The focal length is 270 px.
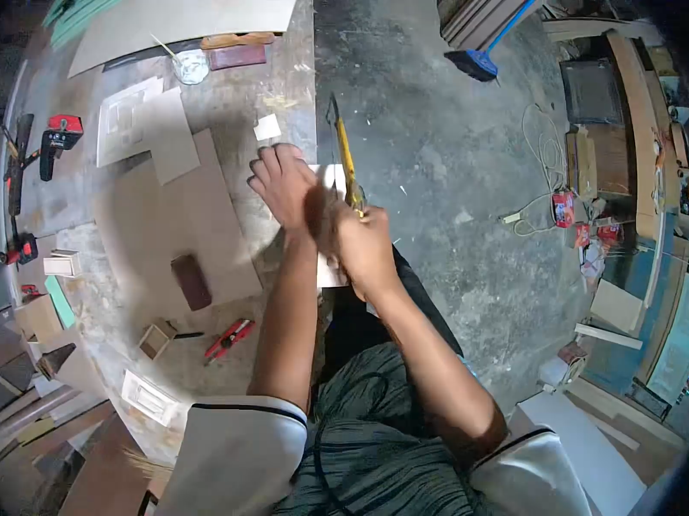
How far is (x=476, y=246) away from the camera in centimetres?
140.7

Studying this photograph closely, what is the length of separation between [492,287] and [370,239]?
1513 mm

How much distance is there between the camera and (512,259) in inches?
57.19

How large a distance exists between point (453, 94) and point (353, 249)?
1.431 meters

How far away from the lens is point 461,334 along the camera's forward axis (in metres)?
1.527

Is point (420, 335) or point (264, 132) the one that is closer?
point (420, 335)

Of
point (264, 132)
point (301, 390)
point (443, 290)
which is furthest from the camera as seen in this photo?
point (443, 290)

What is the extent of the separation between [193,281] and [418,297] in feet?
1.792

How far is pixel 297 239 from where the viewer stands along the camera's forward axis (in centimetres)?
37.5

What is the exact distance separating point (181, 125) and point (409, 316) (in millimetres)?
466

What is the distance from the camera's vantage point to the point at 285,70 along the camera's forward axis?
37.3cm

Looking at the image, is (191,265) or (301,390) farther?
(191,265)

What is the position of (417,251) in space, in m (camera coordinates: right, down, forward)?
(0.387, -0.035, 1.359)

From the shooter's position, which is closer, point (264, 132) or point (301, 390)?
point (301, 390)

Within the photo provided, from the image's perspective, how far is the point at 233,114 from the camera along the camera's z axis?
376mm

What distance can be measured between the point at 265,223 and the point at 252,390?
28.9 centimetres

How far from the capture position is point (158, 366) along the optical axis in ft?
1.523

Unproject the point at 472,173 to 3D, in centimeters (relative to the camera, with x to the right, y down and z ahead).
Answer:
(70.9, -46.9, 128.5)

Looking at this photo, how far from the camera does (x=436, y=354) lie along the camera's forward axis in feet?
0.803

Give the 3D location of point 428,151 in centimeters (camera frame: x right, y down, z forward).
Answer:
(43.6, -54.7, 123.9)

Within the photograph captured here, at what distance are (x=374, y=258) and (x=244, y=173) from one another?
28.1cm

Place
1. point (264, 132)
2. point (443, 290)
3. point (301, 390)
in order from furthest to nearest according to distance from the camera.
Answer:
1. point (443, 290)
2. point (264, 132)
3. point (301, 390)

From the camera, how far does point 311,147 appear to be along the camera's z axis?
0.416 meters
